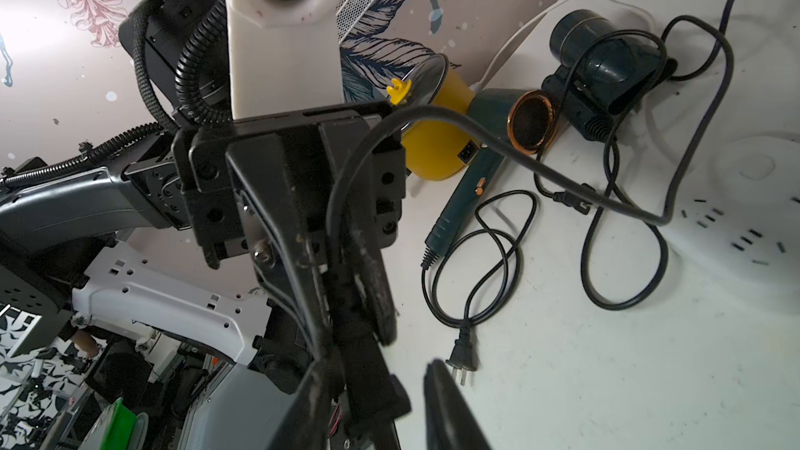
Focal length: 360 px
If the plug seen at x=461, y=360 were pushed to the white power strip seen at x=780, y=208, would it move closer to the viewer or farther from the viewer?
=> closer
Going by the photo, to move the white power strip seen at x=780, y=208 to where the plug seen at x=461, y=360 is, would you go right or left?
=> left
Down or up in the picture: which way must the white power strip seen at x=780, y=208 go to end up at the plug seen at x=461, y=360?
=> down
